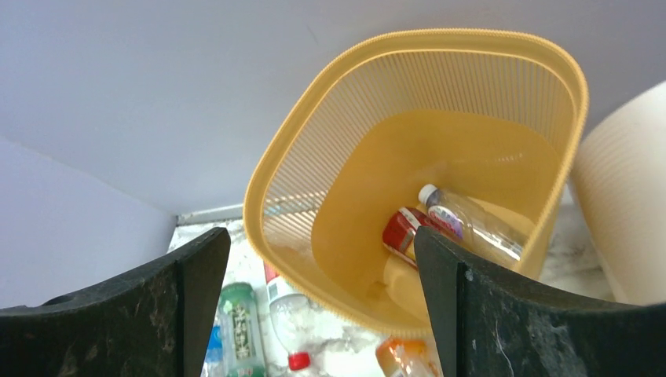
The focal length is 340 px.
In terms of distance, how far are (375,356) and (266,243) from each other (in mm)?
247

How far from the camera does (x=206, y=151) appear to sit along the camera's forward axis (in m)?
0.600

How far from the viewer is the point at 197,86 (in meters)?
0.454

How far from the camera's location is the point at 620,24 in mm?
312

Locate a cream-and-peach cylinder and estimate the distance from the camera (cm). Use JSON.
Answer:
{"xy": [629, 197], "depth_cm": 25.5}

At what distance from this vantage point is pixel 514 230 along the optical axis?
0.449 metres

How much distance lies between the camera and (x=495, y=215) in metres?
0.475

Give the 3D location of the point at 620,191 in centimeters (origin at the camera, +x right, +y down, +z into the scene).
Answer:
(22.3, 0.0, 26.3)

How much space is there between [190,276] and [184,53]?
378 millimetres

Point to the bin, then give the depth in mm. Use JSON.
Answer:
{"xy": [268, 181], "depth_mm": 334}

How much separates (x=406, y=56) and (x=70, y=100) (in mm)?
506

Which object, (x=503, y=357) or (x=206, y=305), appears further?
(x=206, y=305)

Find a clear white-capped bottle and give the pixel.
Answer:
(471, 224)

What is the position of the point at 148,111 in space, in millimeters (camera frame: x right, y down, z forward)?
(-286, -121, 515)

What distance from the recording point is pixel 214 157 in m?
0.615

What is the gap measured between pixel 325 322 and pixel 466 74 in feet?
1.378

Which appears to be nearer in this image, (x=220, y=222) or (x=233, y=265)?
(x=233, y=265)

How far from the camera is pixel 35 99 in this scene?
0.519m

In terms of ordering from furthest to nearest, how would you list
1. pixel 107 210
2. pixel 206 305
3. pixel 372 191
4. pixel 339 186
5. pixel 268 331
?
pixel 107 210 > pixel 268 331 > pixel 372 191 > pixel 339 186 > pixel 206 305

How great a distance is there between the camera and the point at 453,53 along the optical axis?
30.5cm
